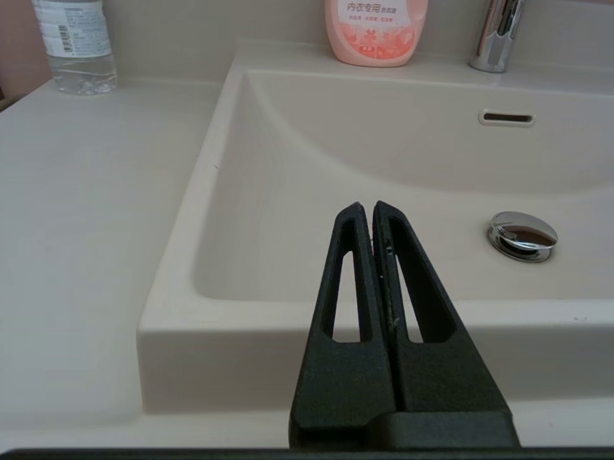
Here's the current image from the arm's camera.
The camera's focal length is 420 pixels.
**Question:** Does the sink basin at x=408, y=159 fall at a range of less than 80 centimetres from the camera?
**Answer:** Yes

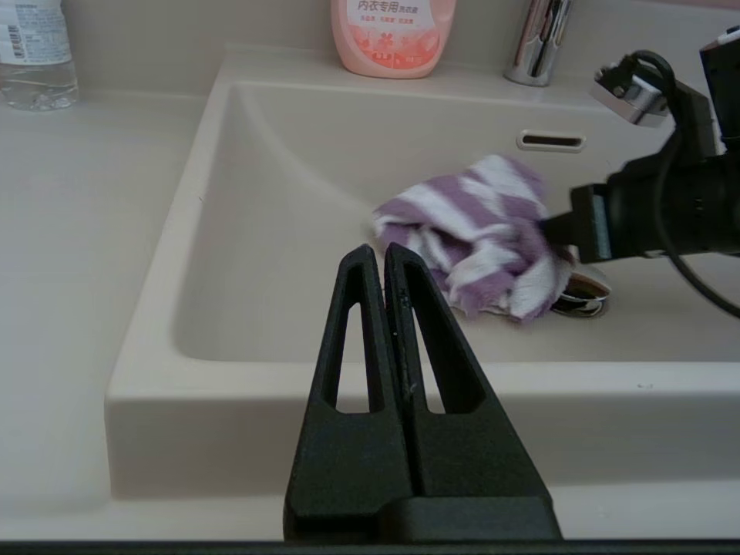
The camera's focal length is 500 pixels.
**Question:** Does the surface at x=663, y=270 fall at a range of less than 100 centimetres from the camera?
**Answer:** Yes

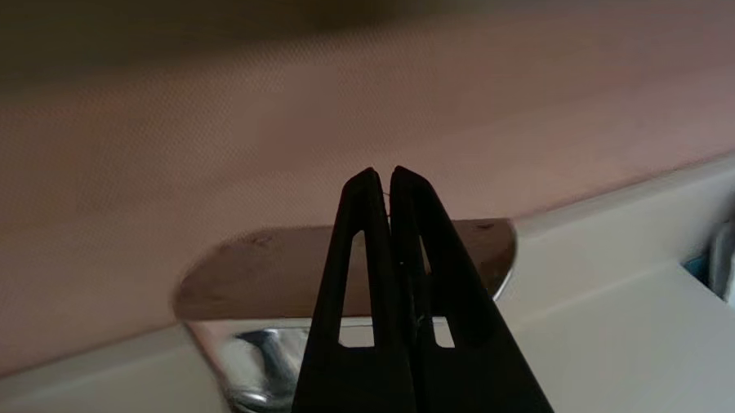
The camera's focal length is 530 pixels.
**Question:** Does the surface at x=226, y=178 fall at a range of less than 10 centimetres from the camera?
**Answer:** No

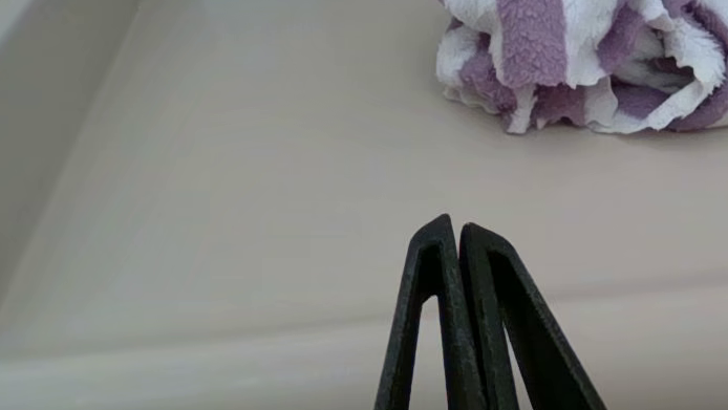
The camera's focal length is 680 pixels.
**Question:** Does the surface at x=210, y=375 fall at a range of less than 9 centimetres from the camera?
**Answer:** No

